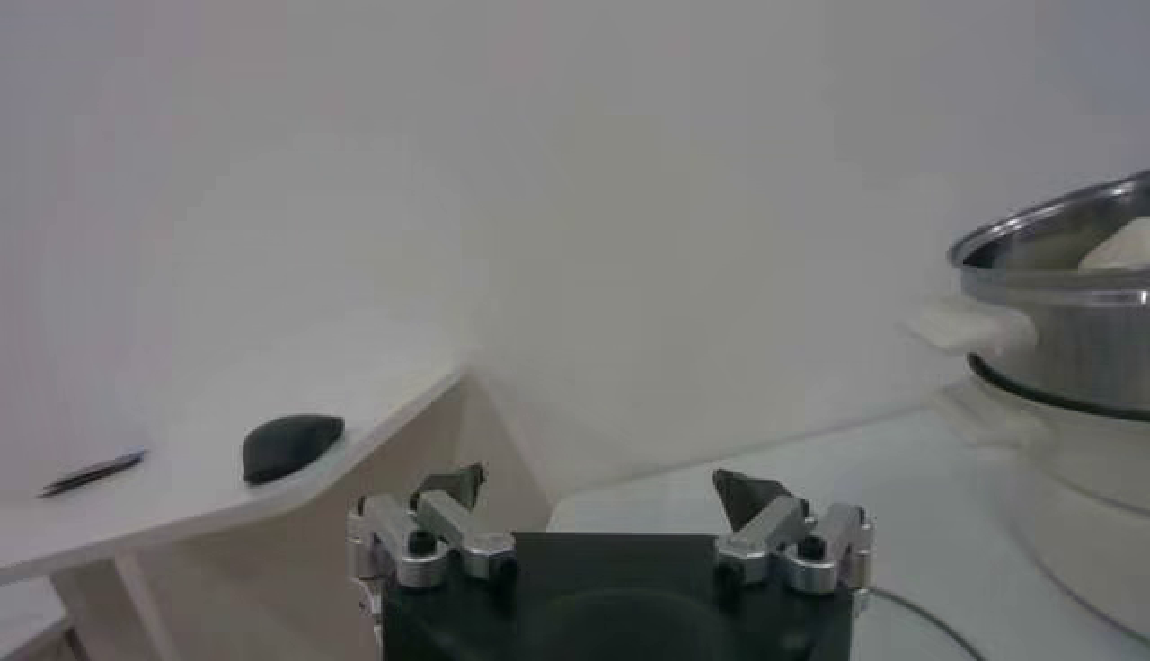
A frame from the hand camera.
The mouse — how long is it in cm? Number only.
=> 8.4
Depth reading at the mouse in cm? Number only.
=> 47.5
